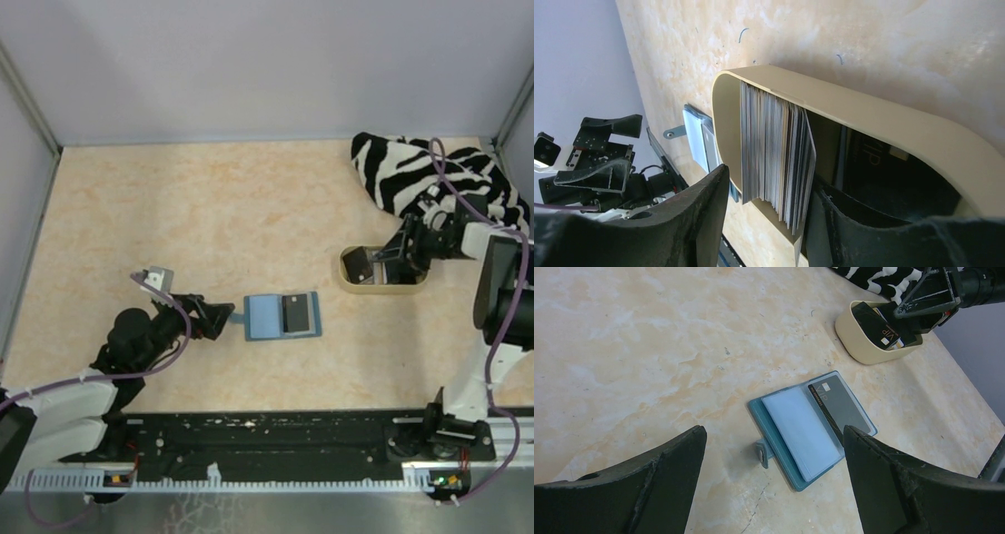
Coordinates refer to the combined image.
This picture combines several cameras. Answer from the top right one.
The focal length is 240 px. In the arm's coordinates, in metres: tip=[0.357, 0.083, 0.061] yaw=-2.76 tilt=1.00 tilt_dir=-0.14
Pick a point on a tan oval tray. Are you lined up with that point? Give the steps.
Tan oval tray: at (889, 120)
Going straight down, the gripper lands at: (763, 168)
Error right in the picture ≈ 0.063 m
Error up in the picture ≈ 0.050 m
Picture right, in the arm's axes = (cos(yaw), sin(yaw)) = (cos(-2.76), sin(-2.76)) = (-0.928, -0.372)
Picture up, in the arm's axes = (-sin(yaw), cos(yaw)) = (0.372, -0.928)
Move = error right × picture right + error up × picture up = 0.063 × (-0.928, -0.372) + 0.050 × (0.372, -0.928) = (-0.040, -0.070) m
Target = tip + move = (0.357, 0.083) + (-0.040, -0.070) = (0.317, 0.013) m
Distance to move = √((-0.040)² + (-0.070)²) = 0.081 m
Lined up (within 0.02 m)? 0.081 ≥ 0.02, so no
